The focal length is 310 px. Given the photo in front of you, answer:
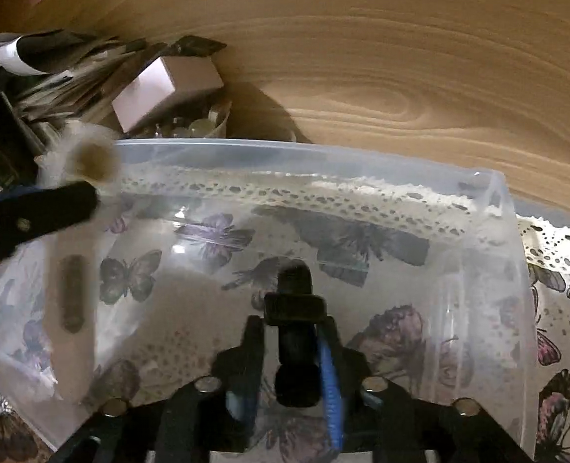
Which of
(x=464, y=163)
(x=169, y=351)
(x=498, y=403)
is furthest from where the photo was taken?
(x=464, y=163)

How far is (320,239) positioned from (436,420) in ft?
0.471

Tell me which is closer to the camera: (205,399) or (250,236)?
(205,399)

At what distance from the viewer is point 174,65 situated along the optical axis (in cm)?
20.0

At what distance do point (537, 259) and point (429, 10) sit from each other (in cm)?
19.1

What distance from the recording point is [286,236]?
0.203m

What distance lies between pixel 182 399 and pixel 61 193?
0.306 ft

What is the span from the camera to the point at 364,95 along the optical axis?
0.229 metres

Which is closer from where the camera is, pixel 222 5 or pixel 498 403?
pixel 498 403

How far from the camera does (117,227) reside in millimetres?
228

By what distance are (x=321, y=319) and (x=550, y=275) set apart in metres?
0.177

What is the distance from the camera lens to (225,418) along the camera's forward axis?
0.069 meters

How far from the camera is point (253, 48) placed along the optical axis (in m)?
0.228

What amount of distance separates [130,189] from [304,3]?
0.203 metres

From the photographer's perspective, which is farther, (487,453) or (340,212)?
(340,212)

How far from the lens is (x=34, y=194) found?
0.288 ft

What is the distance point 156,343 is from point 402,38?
26.4 cm

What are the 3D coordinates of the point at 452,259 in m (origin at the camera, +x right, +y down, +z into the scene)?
(0.107, 0.016, 0.174)

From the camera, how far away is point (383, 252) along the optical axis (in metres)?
0.185

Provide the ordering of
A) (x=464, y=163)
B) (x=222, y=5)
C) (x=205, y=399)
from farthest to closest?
(x=464, y=163) → (x=222, y=5) → (x=205, y=399)

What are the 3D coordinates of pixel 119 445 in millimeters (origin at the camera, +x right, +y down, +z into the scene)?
(-39, 49, 50)

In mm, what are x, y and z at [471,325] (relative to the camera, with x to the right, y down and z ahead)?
(106, 52, 144)

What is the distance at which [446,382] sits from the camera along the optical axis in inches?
4.97
